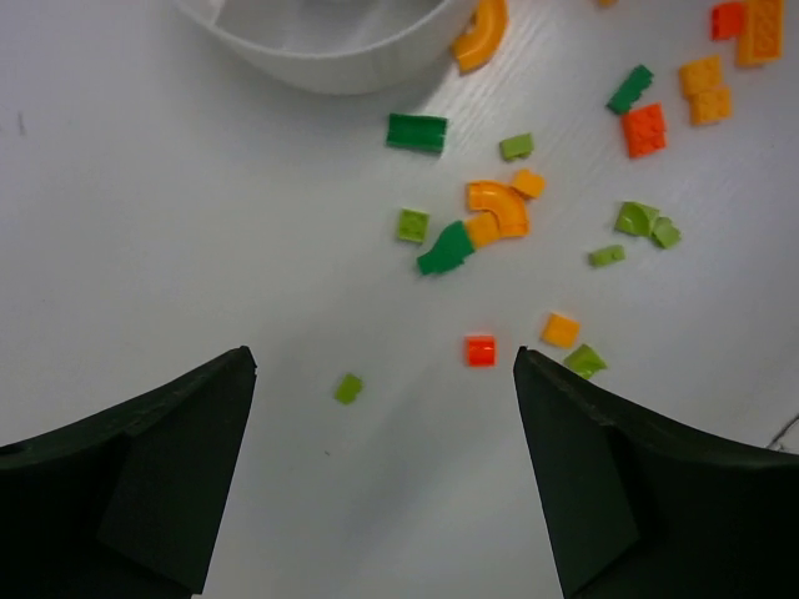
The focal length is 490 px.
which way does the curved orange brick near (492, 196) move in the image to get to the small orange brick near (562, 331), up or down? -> down
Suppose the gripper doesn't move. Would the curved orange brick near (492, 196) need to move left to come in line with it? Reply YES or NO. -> YES
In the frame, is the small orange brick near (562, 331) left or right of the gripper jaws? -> right
